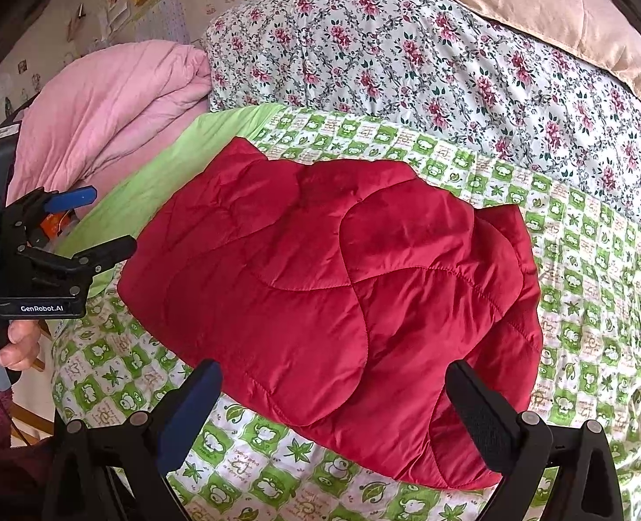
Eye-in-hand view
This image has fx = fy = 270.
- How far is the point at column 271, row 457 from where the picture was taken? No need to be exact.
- 21 centimetres
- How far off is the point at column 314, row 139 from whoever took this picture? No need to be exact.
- 54 centimetres
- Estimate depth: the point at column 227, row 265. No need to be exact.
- 25 centimetres
